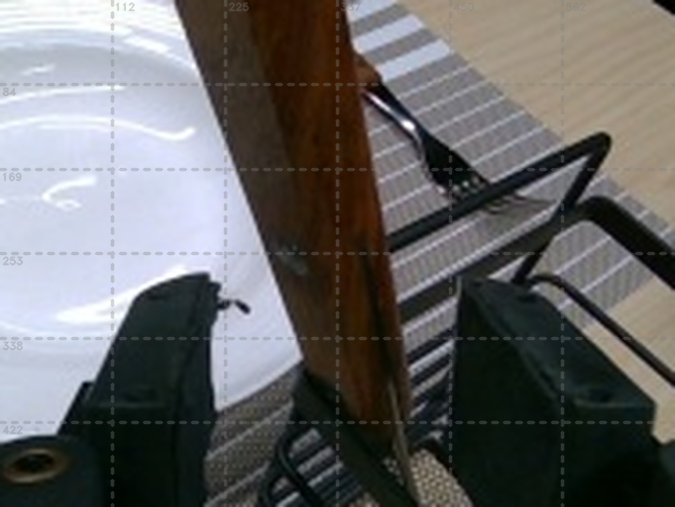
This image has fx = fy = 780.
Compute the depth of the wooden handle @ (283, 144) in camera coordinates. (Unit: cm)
7.6

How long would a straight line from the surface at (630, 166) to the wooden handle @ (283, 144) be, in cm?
34.5

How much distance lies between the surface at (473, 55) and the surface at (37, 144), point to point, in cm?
23.1

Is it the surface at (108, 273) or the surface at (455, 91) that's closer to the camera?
surface at (108, 273)

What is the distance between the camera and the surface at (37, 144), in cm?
29.6

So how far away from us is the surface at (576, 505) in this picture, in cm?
7.8

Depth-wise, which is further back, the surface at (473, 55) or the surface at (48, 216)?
surface at (473, 55)

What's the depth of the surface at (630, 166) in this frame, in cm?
38.8

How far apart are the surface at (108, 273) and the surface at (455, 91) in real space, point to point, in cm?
20.6

